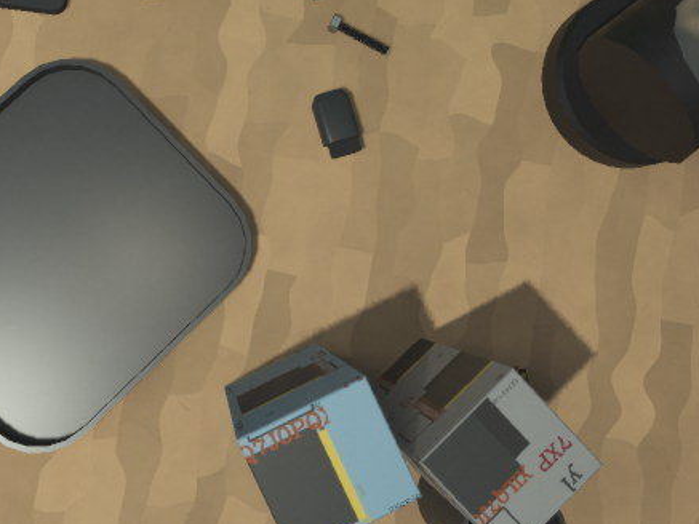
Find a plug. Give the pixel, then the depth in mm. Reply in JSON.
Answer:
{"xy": [336, 123], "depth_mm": 666}

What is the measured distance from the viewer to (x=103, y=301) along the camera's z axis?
655mm

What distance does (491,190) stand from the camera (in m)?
0.705

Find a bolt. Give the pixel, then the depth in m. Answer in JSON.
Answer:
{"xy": [355, 34], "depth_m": 0.679}

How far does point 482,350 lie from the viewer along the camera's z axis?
0.703 m

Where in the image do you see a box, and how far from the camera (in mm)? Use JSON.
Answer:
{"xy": [319, 448], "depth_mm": 475}

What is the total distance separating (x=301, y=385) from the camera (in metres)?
0.534

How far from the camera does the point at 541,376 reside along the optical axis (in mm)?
710
